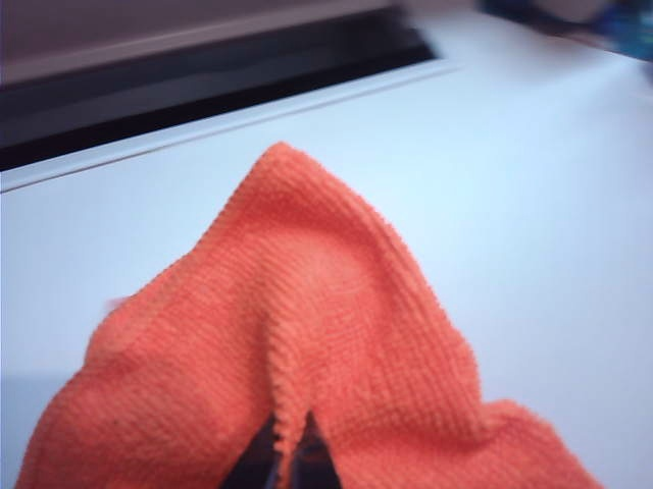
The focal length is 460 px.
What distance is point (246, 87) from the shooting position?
1.044 ft

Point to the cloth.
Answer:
(296, 366)

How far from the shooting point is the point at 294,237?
0.133 meters

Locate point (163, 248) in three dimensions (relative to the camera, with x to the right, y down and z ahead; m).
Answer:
(-0.095, 0.001, 0.257)

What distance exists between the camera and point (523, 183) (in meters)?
0.320

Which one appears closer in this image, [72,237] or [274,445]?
[274,445]

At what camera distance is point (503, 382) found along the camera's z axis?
0.834 feet

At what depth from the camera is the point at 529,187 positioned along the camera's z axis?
0.319 metres

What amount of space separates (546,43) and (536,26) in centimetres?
2.0

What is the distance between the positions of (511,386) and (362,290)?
0.536 ft

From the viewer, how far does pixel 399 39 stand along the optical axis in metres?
0.363

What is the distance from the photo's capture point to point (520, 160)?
0.329 m

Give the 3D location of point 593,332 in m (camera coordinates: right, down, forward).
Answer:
(0.154, 0.052, 0.278)

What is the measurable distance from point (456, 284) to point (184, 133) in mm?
193

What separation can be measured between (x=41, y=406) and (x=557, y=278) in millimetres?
289

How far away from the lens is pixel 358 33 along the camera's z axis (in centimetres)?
36.0

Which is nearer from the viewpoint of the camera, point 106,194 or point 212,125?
point 106,194

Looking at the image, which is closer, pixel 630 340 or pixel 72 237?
pixel 72 237
